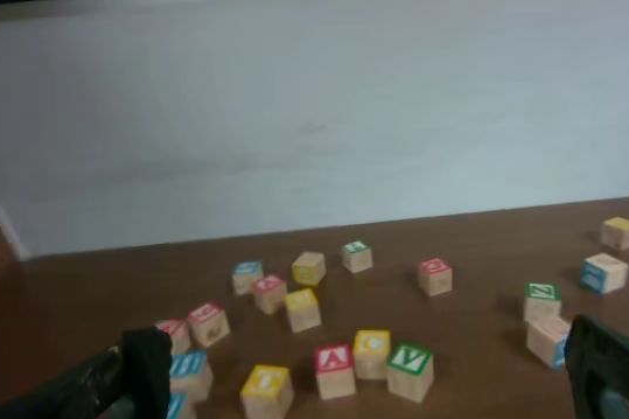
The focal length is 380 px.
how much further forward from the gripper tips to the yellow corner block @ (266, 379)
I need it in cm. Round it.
15 centimetres.
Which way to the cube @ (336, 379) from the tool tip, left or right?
Left.
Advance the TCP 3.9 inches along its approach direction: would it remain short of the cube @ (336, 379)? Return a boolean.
True
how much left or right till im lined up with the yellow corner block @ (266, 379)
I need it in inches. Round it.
Left by 3 inches.
